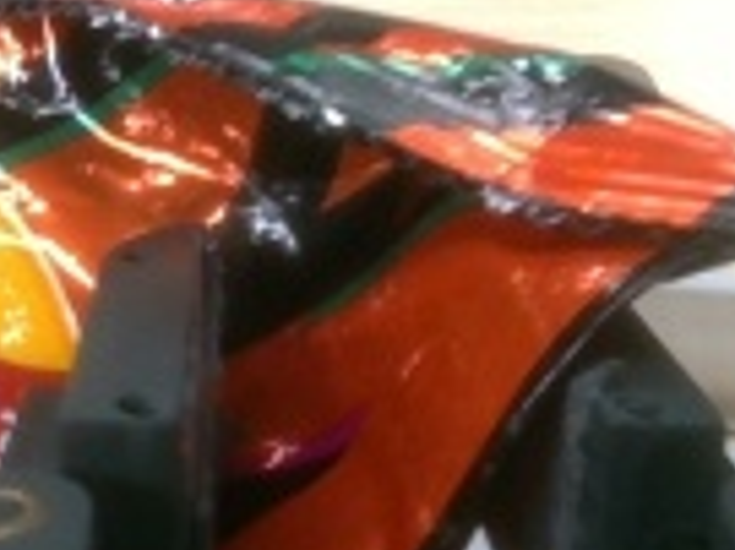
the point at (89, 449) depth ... 0.07 m
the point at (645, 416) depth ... 0.08 m
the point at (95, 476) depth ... 0.07 m
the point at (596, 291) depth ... 0.09 m
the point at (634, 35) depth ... 0.37 m
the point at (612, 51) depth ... 0.37 m
